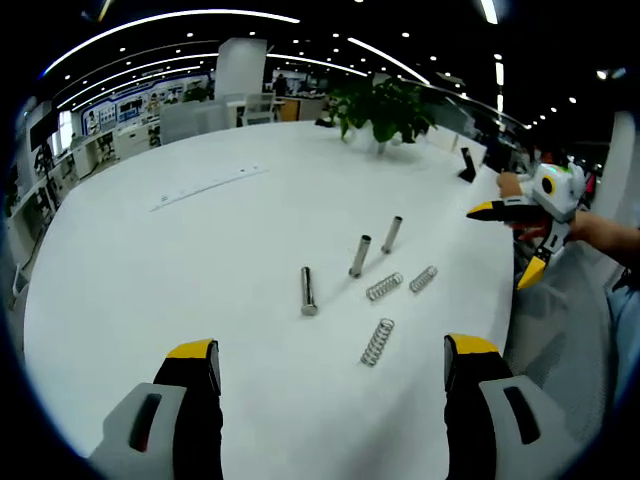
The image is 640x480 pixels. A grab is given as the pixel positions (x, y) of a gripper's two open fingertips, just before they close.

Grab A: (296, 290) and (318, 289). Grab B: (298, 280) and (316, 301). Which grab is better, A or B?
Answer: A

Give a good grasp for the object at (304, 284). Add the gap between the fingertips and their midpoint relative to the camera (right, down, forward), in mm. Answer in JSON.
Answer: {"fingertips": [[292, 290], [322, 289]], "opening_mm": 35, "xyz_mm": [-25, 54, 233]}

